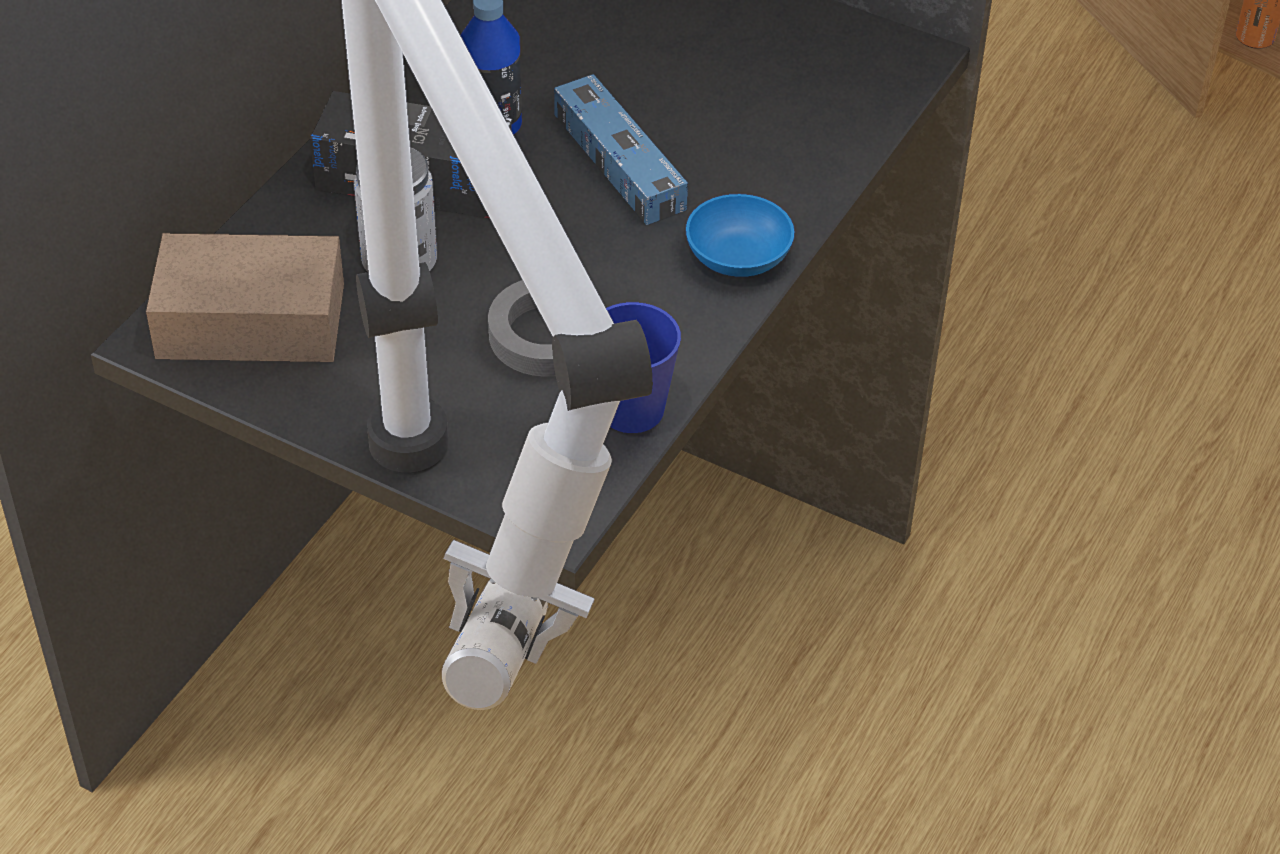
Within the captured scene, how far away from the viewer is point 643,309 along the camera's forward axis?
2229mm

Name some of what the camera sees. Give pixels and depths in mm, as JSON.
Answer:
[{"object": "can", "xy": [491, 647], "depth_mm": 1794}, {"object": "box", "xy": [620, 149], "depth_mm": 2468}]

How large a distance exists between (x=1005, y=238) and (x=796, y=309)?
0.74m

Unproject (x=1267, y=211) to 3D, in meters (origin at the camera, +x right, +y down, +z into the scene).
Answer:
(0.987, -0.339, 3.753)

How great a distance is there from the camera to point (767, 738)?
3.06 meters

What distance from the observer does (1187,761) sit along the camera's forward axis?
304.3 cm

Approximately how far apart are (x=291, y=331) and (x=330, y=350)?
1.70 inches

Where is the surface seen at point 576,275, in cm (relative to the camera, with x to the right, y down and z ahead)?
(-4.6, -11.0, 173.8)

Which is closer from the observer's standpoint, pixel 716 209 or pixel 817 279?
pixel 716 209

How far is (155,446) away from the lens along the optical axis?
2800mm

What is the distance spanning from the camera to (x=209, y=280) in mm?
2288

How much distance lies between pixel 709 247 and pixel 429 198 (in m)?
0.29

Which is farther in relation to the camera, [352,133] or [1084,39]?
[1084,39]

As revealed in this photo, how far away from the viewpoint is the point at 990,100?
3.93 metres

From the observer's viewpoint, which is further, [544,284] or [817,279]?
[817,279]

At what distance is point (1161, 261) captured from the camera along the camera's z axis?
12.046 feet

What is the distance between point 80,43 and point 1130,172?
6.452 ft

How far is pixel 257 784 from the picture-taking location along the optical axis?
3.00m
